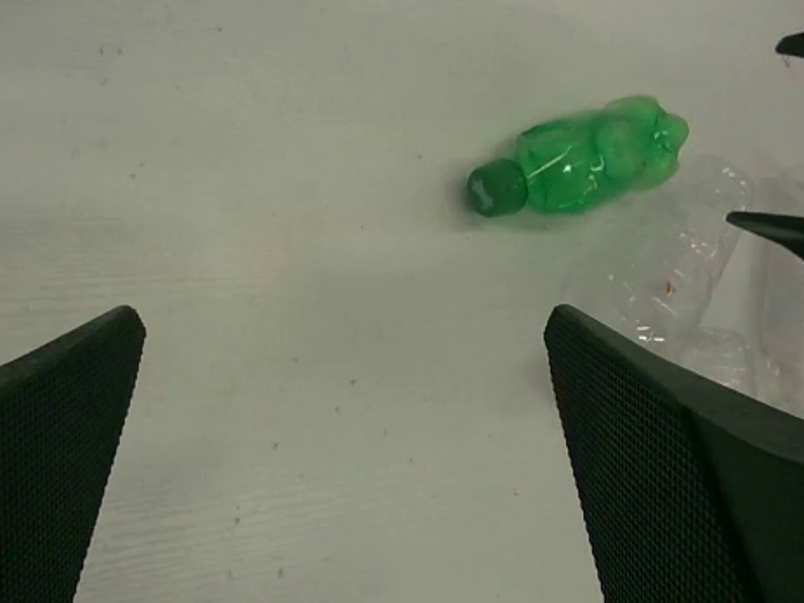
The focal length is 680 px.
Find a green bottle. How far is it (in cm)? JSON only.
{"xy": [575, 162], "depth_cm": 37.8}
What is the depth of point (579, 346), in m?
0.125
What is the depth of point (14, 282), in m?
0.267
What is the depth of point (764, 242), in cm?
56.8
